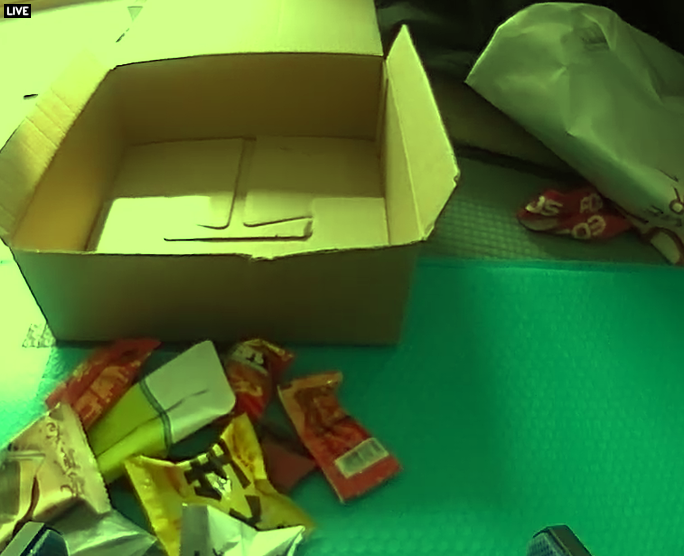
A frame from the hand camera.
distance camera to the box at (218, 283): 290 mm
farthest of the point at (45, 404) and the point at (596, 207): the point at (596, 207)
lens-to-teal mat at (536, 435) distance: 306 mm
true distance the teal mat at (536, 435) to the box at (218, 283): 202 mm
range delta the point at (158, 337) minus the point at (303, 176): -120 mm
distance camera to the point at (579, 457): 297 mm
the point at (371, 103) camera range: 468 mm
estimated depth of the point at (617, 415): 317 mm
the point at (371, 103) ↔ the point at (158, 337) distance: 272 mm
